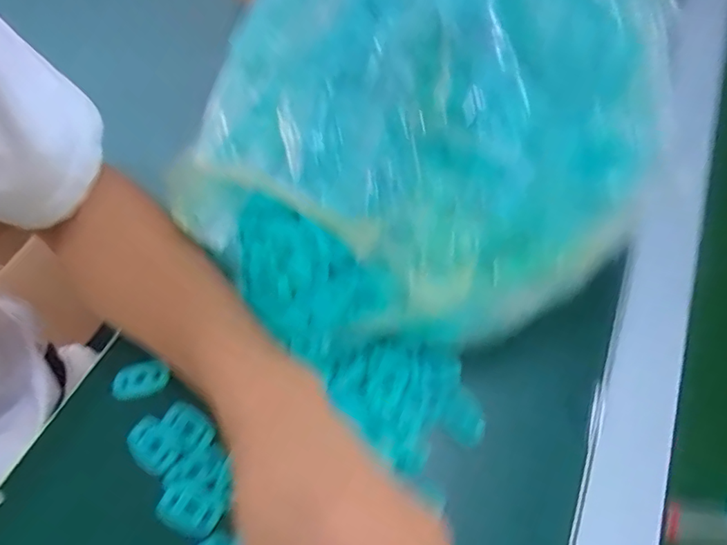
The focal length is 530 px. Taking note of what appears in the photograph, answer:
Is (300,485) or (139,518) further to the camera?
(139,518)

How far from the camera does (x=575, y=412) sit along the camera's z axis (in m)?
0.412

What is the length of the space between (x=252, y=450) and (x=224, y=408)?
0.027 m

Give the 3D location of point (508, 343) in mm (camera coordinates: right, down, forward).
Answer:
(113, 55, 415)

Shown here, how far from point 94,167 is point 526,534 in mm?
454

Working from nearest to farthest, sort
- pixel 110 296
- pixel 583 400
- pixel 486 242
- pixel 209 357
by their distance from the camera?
pixel 209 357
pixel 486 242
pixel 110 296
pixel 583 400

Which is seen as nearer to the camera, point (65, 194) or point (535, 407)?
point (65, 194)

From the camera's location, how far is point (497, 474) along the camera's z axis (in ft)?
1.576

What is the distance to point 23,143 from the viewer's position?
0.935 feet

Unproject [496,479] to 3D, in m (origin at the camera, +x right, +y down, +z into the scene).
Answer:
(0.120, 0.187, 0.481)

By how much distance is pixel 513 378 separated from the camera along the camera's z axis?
1.420 ft

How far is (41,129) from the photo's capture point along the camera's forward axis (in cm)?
29.3

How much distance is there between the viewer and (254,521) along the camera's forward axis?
214 millimetres

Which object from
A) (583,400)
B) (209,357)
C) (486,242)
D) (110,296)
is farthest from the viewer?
(583,400)

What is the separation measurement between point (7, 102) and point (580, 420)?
0.428 metres

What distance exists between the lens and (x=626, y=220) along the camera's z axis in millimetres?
282

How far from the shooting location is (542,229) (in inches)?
11.26

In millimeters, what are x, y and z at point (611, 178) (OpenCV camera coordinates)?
(128, -48, 276)

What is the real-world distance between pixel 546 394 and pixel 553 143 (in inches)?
8.30

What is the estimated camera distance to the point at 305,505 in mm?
212

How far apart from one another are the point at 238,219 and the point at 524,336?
22.6cm

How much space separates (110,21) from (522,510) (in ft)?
5.765

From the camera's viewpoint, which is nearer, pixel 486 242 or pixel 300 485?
pixel 300 485
